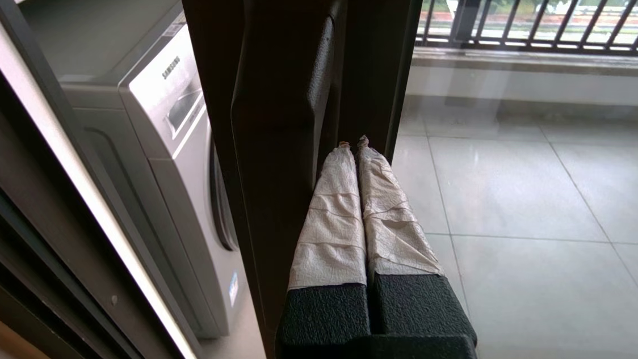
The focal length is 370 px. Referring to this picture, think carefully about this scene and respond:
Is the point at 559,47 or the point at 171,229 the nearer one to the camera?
the point at 171,229

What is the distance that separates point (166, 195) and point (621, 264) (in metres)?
1.55

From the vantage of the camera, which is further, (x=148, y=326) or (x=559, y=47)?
(x=559, y=47)

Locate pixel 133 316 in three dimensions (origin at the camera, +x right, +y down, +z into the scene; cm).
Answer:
(-27.5, 20.5, 55.1)

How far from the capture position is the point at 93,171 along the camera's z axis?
416mm

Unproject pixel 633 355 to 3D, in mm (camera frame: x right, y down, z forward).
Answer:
(974, 544, 1129)

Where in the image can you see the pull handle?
[293,111]

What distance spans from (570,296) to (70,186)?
1.47 metres

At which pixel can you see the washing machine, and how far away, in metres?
(179, 155), 0.636 metres

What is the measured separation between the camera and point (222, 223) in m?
0.83

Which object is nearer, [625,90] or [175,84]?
[175,84]

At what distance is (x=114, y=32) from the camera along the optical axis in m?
0.66

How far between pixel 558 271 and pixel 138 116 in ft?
4.70

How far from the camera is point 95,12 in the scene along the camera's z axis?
0.72m

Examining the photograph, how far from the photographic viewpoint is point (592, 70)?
1827 mm

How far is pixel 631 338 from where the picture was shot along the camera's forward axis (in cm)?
115.3

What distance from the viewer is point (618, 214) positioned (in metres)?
1.47

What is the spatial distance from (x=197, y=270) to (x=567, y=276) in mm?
1257

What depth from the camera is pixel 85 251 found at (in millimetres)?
423
